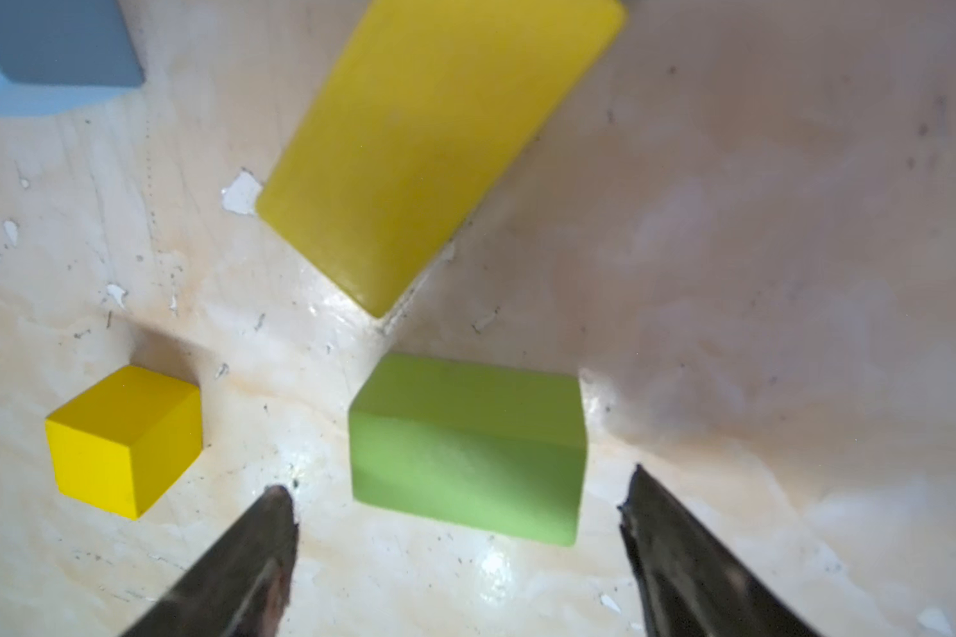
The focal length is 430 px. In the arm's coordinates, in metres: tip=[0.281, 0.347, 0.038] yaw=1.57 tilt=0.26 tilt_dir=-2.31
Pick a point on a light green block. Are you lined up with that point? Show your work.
Light green block: pixel (468, 439)
Spot straight below the gripper: (463, 508)
Error right in the picture ≈ 0.002 m
Error up in the picture ≈ 0.018 m
Picture right, in the arm's axes = (cos(yaw), sin(yaw)) = (cos(1.57), sin(1.57)) = (0.001, 1.000)
Picture up, in the arm's axes = (-sin(yaw), cos(yaw)) = (-1.000, 0.001)
Move = error right × picture right + error up × picture up = 0.002 × (0.001, 1.000) + 0.018 × (-1.000, 0.001) = (-0.018, 0.002) m
New position = tip + move = (0.281, 0.347) + (-0.018, 0.002) = (0.263, 0.349) m
Distance to move = √((-0.018)² + 0.002²) = 0.018 m
Lined up (within 0.02 m)? 0.018 < 0.02, so yes
